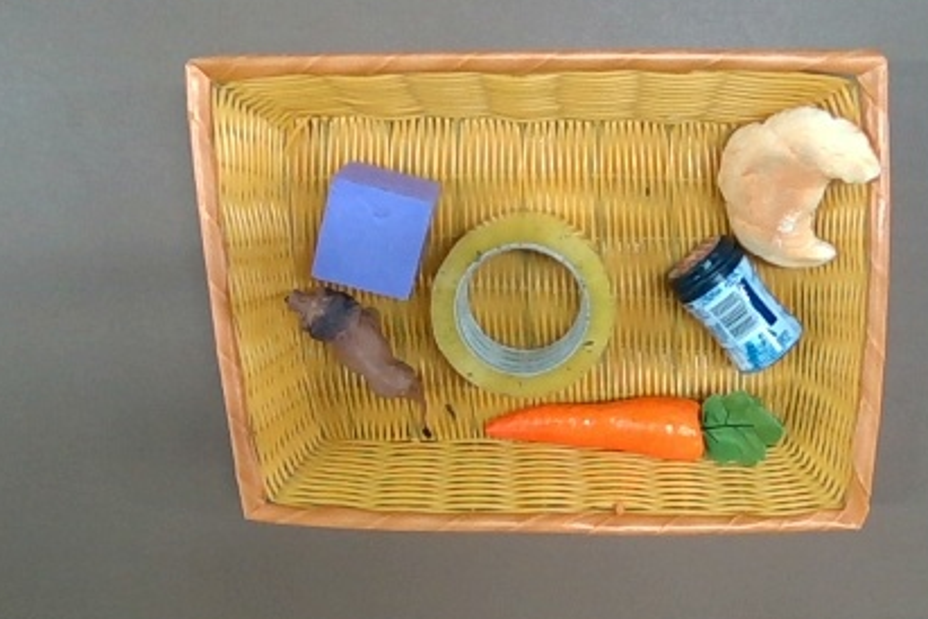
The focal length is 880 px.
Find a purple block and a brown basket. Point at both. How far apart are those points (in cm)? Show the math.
Purple block: at (380, 208), depth: about 49.6 cm
Brown basket: at (606, 141), depth: about 55.0 cm
Gap in the image plane: about 14.2 cm
Depth gap = 55.0 - 49.6 = 5.4 cm
Straight-line distance = sqrt(gap in the image plane^2 + depth gap^2) = sqrt(14.2^2 + 5.4^2) = 15.2 cm
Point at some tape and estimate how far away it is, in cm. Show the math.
Location: (515, 371)
Edges: (432, 303), (613, 303)
Size in the image = 613 - 432 = 181 px
True size: about 10.9 cm
Distance from the camera = focal length * true size / size in the image = 880 * 10.9 / 181 = 53.0 cm
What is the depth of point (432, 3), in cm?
53.5
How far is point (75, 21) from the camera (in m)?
0.54
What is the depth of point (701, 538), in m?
0.61
